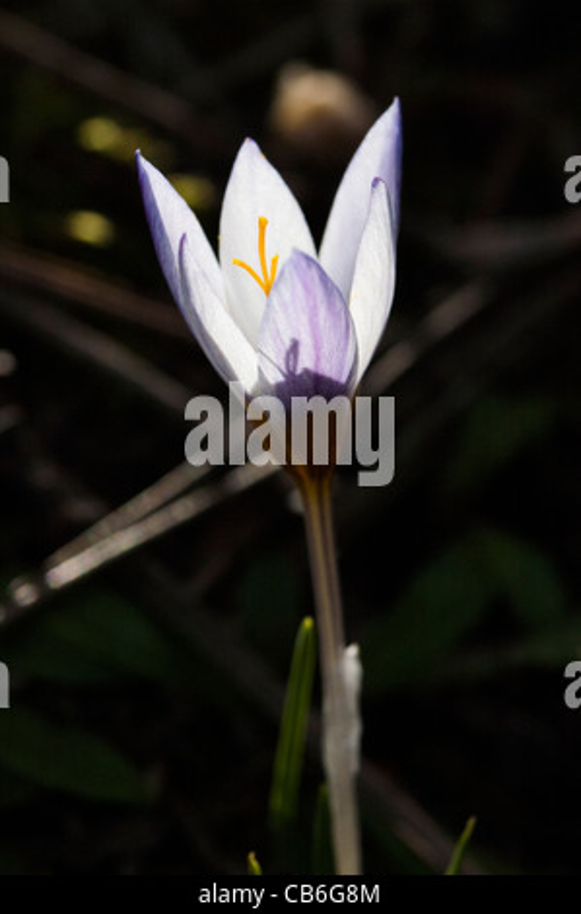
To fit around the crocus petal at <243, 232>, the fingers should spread 1.2 cm.
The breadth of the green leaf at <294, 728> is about 0.4 cm.
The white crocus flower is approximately 3.7 cm in width.
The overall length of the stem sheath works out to 5.1 cm.
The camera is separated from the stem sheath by 24.0 cm.
